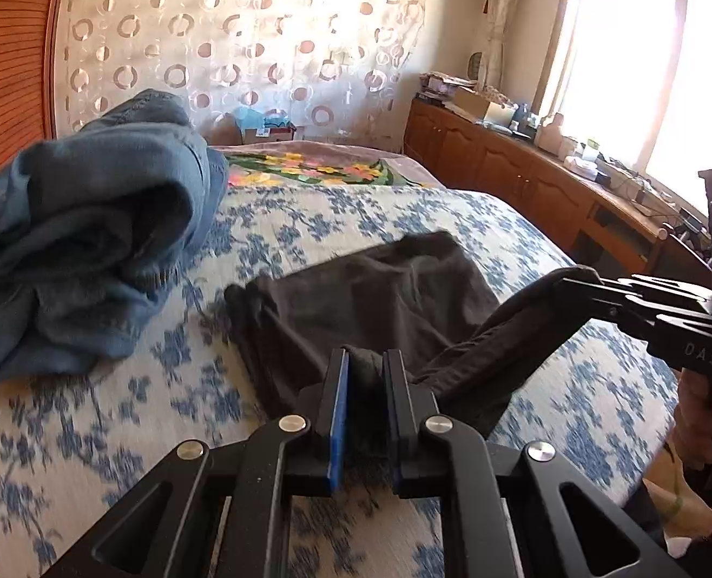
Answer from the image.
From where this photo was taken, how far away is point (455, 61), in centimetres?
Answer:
187.6 cm
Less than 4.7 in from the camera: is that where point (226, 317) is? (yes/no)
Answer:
no
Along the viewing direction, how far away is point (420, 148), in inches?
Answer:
79.8 in
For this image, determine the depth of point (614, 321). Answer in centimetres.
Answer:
14.0 cm
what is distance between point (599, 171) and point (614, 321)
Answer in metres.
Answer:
1.635 m
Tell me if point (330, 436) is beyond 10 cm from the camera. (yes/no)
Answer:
no
